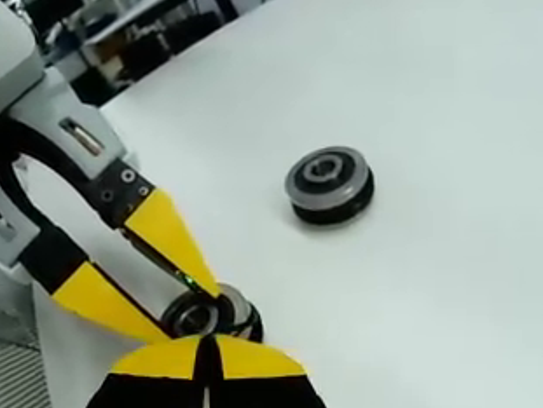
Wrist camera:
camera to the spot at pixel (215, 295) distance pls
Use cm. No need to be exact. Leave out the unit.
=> 14
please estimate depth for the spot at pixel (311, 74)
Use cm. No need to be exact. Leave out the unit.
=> 32
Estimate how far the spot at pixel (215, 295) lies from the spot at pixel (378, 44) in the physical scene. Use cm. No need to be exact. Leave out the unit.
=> 27
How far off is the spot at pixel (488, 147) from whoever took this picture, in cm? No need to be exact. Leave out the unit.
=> 17
